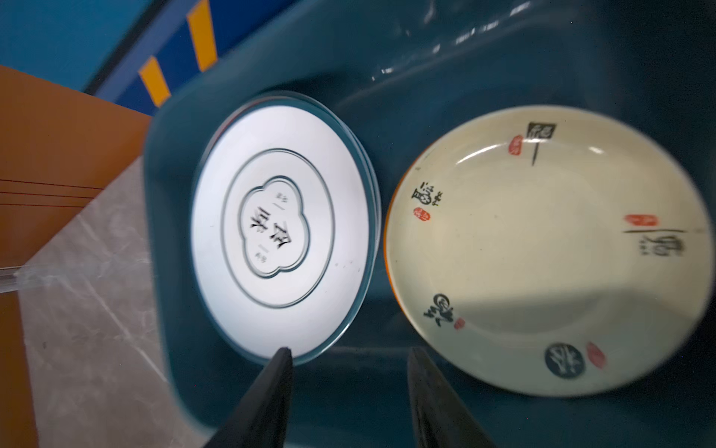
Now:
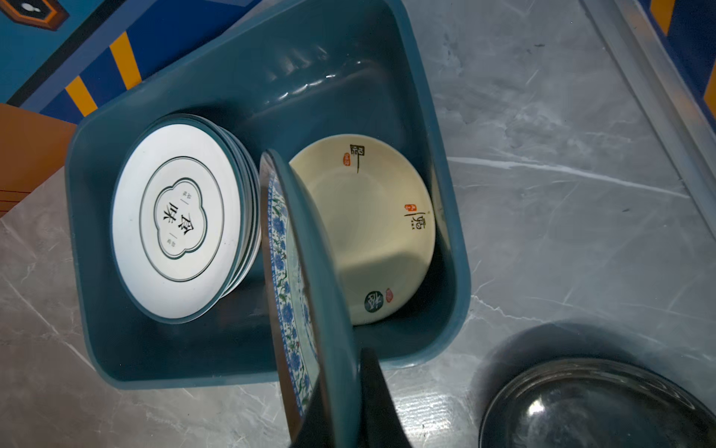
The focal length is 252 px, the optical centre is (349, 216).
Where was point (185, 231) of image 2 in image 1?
[279, 244]
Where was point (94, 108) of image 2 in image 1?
[167, 95]
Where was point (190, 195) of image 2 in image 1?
[286, 198]
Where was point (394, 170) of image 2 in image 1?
[619, 159]
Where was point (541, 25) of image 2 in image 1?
out of view
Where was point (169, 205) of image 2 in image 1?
[258, 210]
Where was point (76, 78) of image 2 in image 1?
[151, 60]
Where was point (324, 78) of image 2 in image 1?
[470, 34]
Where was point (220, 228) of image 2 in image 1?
[328, 243]
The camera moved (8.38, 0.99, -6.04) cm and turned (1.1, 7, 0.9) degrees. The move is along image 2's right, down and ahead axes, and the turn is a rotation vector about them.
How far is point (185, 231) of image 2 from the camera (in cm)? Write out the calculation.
In image 1: (279, 244)
Lens distortion: small
Without the rotation = (279, 244) rotated by (-1.1, -7, -0.9) degrees = (245, 252)
Disparity in x = 245 − 185 = 60 px
Pixels from centre = 245 − 349 = -104 px
Depth = (focal length × move right − pixels from centre × move ahead) / disparity = (252 × 8.38 − (-104) × (-6.04)) / 60 = (2111.76 − 628.16) / 60 = 1483.6 / 60 = 24.7 cm
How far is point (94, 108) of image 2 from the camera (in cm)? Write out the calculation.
In image 1: (167, 95)
Lens distortion: small
Without the rotation = (167, 95) rotated by (-1.1, -7, -0.9) degrees = (115, 92)
Disparity in x = 115 − 94 = 21 px
Pixels from centre = 115 − 349 = -234 px
Depth = (focal length × move right − pixels from centre × move ahead) / disparity = (252 × 8.38 − (-234) × (-6.04)) / 21 = (2111.76 − 1413.36) / 21 = 698.4 / 21 = 33.3 cm
